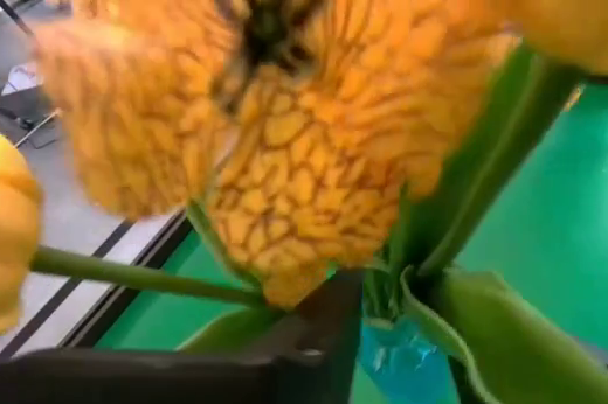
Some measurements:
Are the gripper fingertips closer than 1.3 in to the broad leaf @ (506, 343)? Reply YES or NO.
NO
